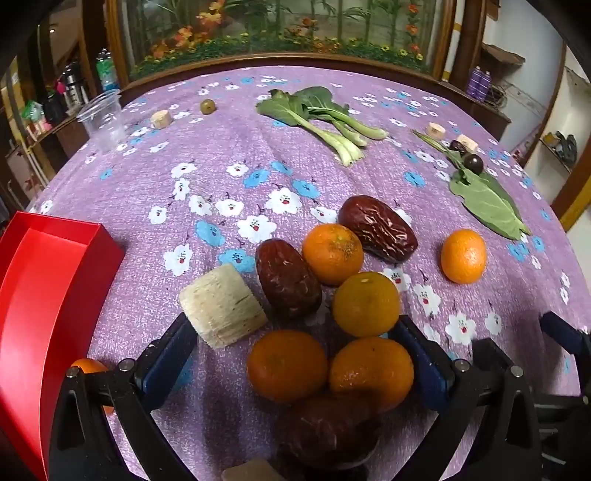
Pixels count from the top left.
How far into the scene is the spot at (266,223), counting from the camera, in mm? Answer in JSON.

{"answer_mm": 149}

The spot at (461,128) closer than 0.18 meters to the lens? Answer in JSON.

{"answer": false}

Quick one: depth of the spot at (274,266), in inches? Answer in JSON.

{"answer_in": 4.2}

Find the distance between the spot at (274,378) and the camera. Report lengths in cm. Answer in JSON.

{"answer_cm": 7.8}

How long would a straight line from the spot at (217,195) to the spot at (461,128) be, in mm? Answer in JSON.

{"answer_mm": 457}

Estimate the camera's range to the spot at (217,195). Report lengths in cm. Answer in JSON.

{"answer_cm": 16.6}

